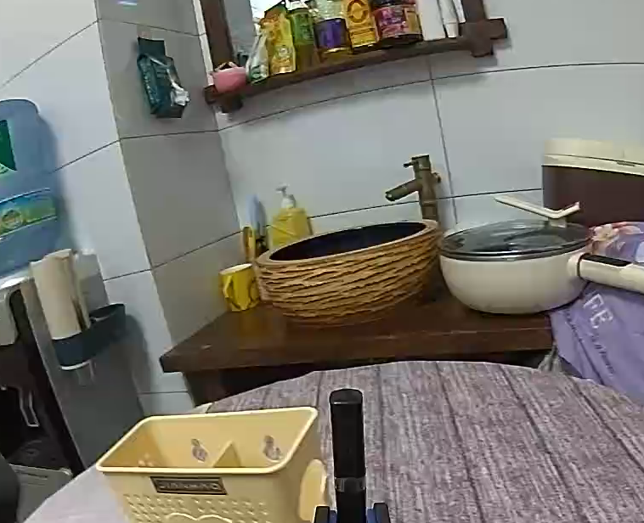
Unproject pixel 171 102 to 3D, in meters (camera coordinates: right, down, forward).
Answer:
(-0.347, -0.385, 1.152)

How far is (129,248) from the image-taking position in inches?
43.92

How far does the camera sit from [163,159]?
119.5 centimetres

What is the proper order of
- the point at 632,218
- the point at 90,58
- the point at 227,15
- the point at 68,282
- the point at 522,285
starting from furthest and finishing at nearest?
the point at 227,15 → the point at 90,58 → the point at 68,282 → the point at 632,218 → the point at 522,285

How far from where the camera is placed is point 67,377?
3.307 feet

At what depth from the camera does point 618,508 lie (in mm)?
342

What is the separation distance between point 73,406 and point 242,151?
789 mm

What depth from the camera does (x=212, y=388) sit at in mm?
1080

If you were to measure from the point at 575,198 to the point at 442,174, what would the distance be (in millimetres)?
384

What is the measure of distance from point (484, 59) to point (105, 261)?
995mm

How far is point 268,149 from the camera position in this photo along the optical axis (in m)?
1.387

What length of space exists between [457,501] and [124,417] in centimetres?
97.5

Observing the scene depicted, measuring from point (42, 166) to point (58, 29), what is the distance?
13.46 inches

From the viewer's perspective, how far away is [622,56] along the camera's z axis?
1.023 m

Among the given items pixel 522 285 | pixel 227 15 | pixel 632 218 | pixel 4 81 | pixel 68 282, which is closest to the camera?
pixel 522 285

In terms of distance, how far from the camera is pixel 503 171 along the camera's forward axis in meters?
1.192

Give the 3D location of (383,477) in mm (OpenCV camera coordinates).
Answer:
(60, 209, 475)

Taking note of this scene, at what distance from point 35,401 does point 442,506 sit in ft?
2.994

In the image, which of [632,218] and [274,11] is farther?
[274,11]

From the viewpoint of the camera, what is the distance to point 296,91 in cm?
132.4

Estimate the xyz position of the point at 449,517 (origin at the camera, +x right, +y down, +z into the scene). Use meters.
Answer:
(0.108, 0.213, 0.393)

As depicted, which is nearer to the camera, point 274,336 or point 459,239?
point 459,239

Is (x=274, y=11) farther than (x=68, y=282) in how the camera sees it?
Yes
